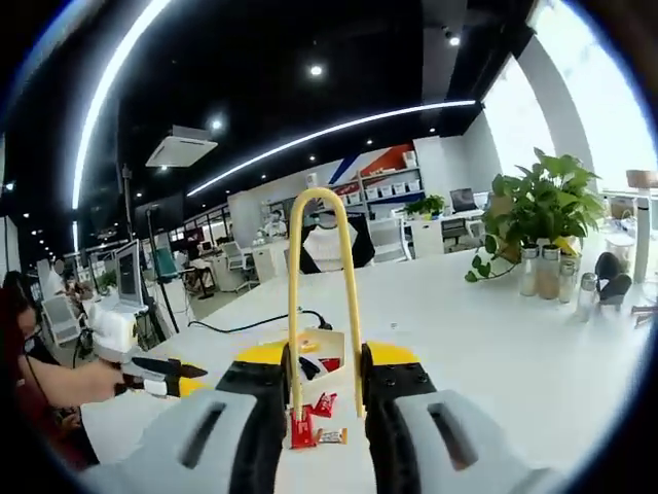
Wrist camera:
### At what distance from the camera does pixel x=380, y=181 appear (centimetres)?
about 473.2 cm

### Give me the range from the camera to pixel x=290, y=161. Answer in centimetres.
about 504.8 cm

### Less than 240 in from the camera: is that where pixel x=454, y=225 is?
yes

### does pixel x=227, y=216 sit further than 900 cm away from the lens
no

